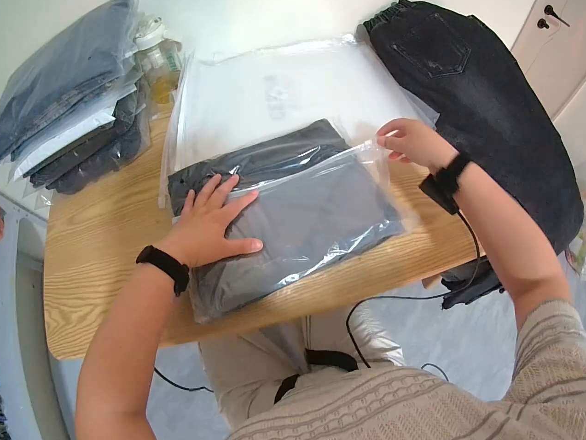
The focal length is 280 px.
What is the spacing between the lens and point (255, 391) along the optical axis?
0.497m

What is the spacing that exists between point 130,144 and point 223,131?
0.607ft

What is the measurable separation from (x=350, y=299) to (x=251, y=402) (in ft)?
1.045

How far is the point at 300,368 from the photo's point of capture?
630mm

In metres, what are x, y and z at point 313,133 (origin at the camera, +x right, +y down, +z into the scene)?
(0.033, -0.142, 0.452)

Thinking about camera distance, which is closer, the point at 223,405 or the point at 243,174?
the point at 243,174

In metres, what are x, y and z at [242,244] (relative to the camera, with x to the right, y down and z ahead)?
(-0.065, 0.032, 0.361)

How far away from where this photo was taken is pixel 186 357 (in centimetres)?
102.6

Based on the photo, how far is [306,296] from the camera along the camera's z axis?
382 millimetres

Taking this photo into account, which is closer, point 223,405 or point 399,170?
point 399,170

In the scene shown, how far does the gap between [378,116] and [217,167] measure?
313 mm

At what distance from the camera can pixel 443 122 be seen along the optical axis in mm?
448

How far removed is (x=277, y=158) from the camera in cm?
43.4

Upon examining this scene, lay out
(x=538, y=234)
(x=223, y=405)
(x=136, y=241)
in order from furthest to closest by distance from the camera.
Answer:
(x=223, y=405) → (x=136, y=241) → (x=538, y=234)

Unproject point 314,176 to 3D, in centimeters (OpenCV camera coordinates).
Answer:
(3.2, -6.6, 41.9)

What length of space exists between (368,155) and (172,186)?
1.021 ft

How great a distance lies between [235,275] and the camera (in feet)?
1.148

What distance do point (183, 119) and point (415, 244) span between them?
1.621 ft

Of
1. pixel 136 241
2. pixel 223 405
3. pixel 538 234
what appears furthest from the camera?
pixel 223 405

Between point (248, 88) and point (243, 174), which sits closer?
point (243, 174)

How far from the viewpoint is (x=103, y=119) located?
372 millimetres

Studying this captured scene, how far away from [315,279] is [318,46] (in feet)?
1.852

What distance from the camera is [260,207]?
0.403 meters
